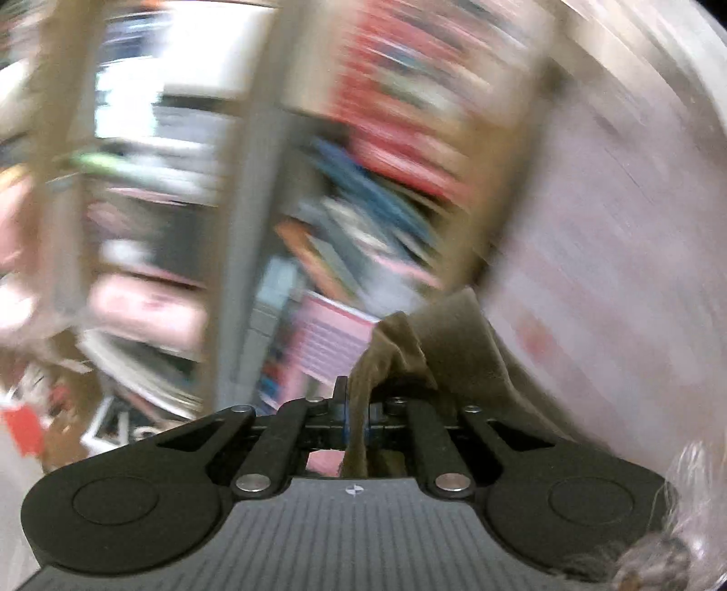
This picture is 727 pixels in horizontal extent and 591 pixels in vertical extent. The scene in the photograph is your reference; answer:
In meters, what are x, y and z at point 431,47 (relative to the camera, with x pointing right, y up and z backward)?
(0.086, 0.272, -0.279)

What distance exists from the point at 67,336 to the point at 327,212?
1.463 ft

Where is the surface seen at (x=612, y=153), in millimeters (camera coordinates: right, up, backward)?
(232, 133, -213)

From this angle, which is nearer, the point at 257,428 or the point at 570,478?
the point at 570,478

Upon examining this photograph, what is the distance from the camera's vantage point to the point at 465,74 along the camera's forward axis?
0.30 m

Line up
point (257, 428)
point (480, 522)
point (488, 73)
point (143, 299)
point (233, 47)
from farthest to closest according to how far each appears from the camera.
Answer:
point (143, 299) → point (488, 73) → point (233, 47) → point (257, 428) → point (480, 522)

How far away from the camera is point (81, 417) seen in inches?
20.33

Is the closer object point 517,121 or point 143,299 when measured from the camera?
point 517,121

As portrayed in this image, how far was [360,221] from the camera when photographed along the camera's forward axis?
0.43 meters

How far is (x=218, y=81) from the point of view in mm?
252

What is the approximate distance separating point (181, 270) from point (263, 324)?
5.06 inches

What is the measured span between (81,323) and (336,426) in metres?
0.49

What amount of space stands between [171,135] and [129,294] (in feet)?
0.72

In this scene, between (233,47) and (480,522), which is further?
(233,47)

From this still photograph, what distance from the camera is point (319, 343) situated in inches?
18.71

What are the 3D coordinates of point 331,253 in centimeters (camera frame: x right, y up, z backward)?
(-2.7, 6.6, -45.3)

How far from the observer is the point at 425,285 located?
0.44 metres

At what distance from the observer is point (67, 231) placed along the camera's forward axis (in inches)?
13.06

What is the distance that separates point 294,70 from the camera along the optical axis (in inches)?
13.36

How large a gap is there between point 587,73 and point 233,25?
32.0 centimetres

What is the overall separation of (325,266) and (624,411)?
39.0 cm

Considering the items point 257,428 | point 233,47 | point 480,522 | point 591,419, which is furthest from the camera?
point 233,47

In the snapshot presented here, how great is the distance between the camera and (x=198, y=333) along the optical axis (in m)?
0.41
